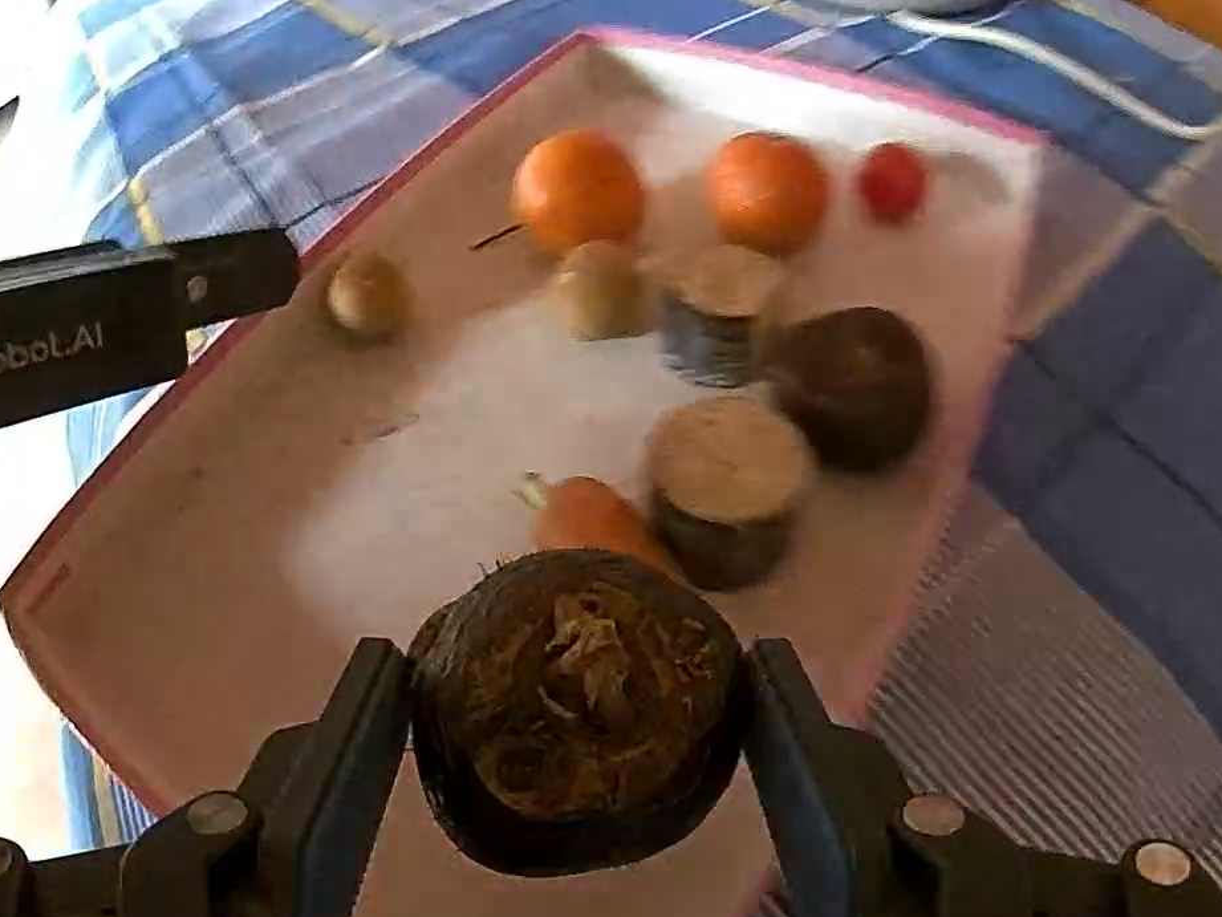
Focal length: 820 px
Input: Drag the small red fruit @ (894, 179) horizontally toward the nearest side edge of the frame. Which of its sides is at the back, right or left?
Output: left
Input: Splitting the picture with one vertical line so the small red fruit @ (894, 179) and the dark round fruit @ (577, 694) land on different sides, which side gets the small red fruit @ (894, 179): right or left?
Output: right
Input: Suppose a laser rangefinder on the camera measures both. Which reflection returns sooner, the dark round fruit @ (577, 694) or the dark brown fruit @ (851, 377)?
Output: the dark round fruit
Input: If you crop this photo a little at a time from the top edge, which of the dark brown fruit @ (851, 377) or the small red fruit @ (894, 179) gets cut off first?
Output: the small red fruit
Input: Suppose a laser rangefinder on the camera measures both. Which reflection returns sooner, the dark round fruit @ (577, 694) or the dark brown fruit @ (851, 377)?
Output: the dark round fruit
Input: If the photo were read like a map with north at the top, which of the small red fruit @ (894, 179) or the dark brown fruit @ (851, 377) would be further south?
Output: the dark brown fruit
